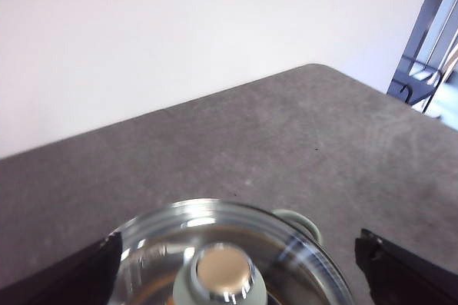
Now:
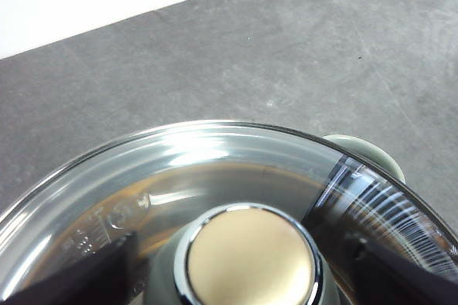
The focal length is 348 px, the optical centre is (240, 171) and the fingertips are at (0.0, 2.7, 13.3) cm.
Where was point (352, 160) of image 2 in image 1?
[290, 227]
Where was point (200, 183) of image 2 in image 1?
[198, 239]
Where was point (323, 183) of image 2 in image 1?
[273, 241]
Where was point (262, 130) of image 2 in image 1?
[237, 206]
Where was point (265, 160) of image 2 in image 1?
[239, 225]
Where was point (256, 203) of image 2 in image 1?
[227, 243]
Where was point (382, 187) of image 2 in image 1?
[307, 244]
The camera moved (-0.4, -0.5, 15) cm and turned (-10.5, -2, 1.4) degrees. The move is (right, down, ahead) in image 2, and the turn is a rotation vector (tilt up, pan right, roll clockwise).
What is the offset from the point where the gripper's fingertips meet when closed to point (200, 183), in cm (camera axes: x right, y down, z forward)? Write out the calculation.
Same point in image 1: (198, 239)
Lens distortion: small, but the shift is too small to rely on once the turn is undone
Estimated depth: about 20.6 cm
Right of the camera = (x - centre x) * depth / focal length = (200 - 240) * 20.6 / 348 = -2.4 cm
Down from the camera = (y - centre y) * depth / focal length = (183 - 171) * 20.6 / 348 = 0.7 cm
Offset = (right, down, depth) - fingertips = (-2.4, 0.7, 20.6) - (0.0, 2.7, 13.3) = (-2.4, -2.0, 7.3) cm
Between the fingers? no
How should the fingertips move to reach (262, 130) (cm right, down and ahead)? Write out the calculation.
Same point in image 1: (237, 206)
Lens distortion: small, but the shift is too small to rely on once the turn is undone
Estimated depth: about 21.5 cm
Right of the camera = (x - centre x) * depth / focal length = (262 - 240) * 21.5 / 348 = 1.4 cm
Down from the camera = (y - centre y) * depth / focal length = (130 - 171) * 21.5 / 348 = -2.5 cm
Offset = (right, down, depth) - fingertips = (1.4, -2.5, 21.5) - (0.0, 2.7, 13.3) = (1.4, -5.2, 8.2) cm
Between the fingers? no
